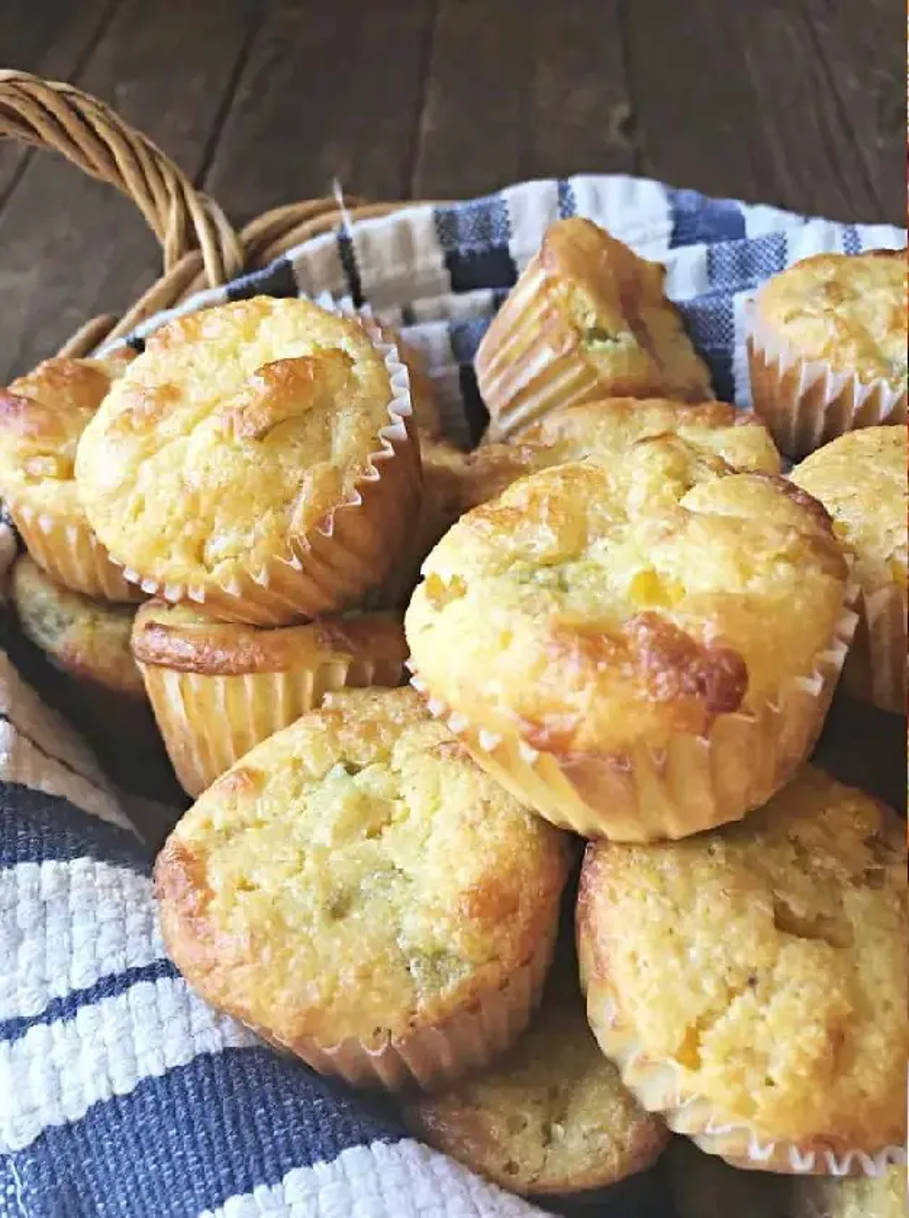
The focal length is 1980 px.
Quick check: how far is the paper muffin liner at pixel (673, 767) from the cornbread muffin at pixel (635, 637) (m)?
0.021 m.
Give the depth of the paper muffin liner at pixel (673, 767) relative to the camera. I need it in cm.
31.1 cm.
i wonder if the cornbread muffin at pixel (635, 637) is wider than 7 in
No.
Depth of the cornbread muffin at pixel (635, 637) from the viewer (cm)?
31.2 cm.
